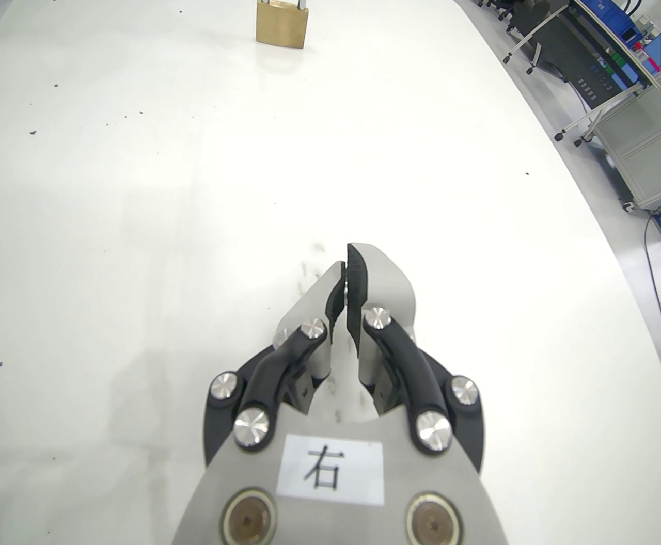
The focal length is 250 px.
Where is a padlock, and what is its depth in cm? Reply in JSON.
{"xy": [281, 23], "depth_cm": 20.7}
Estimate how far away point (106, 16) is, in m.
0.185
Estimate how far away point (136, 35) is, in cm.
18.4
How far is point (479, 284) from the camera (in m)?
0.189
